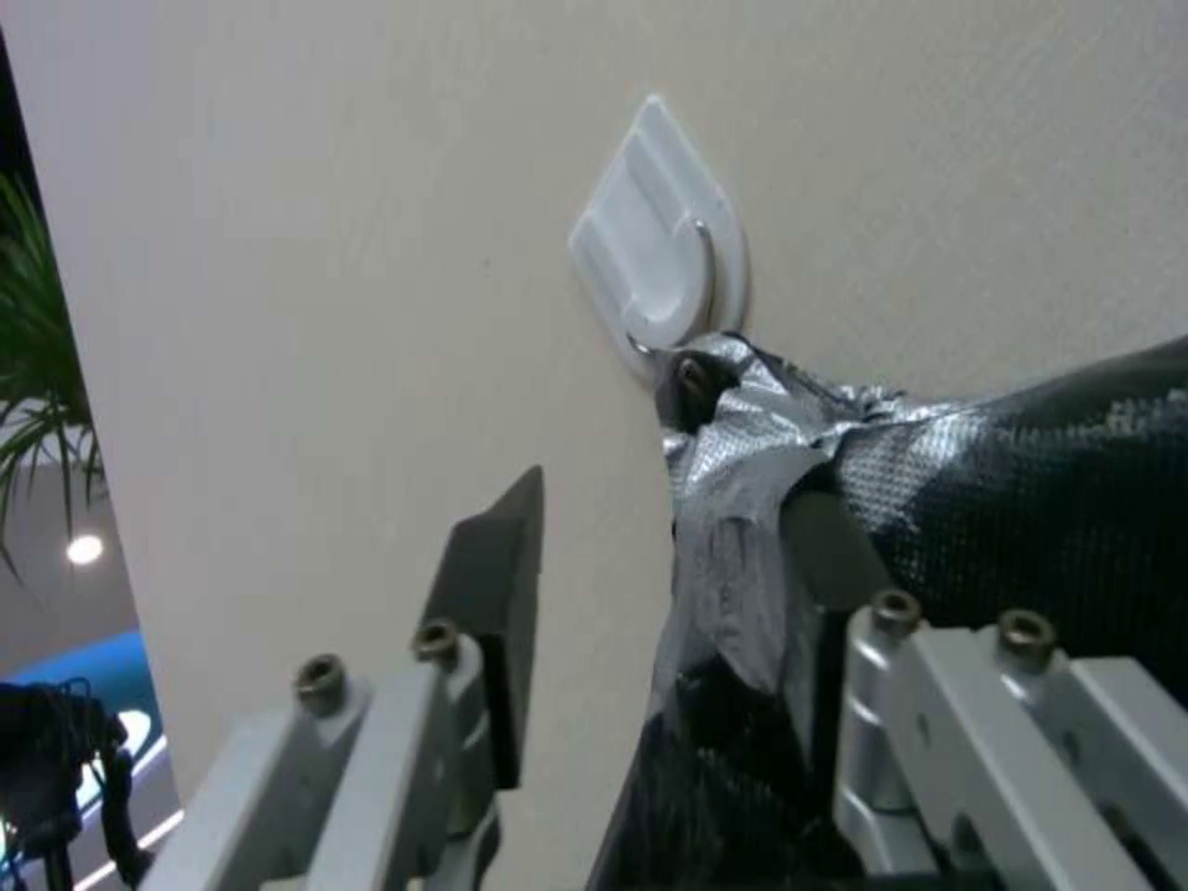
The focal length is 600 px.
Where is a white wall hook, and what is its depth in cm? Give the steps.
Position in the image: (660, 245)
Edge pixels: (581, 279), (726, 195)
Size in pixels = sqrt((726 - 581)^2 + (279 - 195)^2) = 168 px
Physical size ≈ 4.5 cm
Depth = focal length * physical size / size in pixels = 600 * 4.5 / 168 = 16.1 cm
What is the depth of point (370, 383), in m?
0.258
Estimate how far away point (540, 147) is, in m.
0.179
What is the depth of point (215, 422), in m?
0.398
